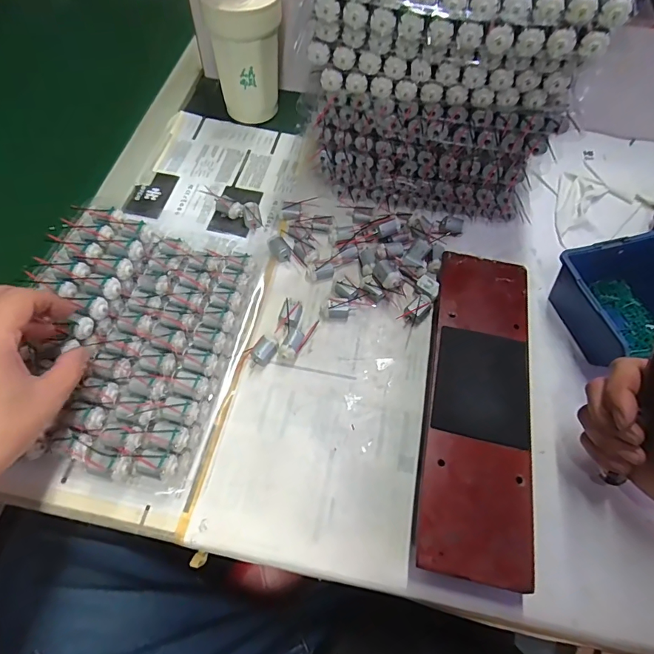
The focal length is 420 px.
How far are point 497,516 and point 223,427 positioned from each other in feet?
0.756

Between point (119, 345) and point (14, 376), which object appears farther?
point (119, 345)

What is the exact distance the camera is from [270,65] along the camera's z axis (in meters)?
0.510

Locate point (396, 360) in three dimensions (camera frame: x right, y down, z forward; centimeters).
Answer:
(6.7, 3.2, 40.6)

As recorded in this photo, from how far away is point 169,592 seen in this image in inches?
16.93

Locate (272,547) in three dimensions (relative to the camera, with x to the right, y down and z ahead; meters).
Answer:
(-0.042, 0.170, 0.326)

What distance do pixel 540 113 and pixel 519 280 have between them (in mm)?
150

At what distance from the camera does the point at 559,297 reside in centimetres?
42.6

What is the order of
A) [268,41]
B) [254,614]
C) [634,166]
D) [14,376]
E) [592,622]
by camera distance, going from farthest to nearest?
1. [634,166]
2. [268,41]
3. [254,614]
4. [592,622]
5. [14,376]

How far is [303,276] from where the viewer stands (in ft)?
1.476

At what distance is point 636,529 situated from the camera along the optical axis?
0.340 meters

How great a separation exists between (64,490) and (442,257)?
0.402 meters

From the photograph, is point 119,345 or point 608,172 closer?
point 119,345

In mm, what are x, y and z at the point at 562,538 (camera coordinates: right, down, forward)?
(184, 166, 331)

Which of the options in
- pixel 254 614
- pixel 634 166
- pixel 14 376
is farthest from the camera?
pixel 634 166

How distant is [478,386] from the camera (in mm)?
363

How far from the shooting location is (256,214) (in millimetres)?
471

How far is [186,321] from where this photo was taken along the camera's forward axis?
38.8 centimetres

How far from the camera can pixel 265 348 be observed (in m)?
0.390

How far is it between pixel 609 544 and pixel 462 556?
0.132 meters

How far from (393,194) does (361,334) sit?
0.178m

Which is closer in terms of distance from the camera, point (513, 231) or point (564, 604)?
point (564, 604)
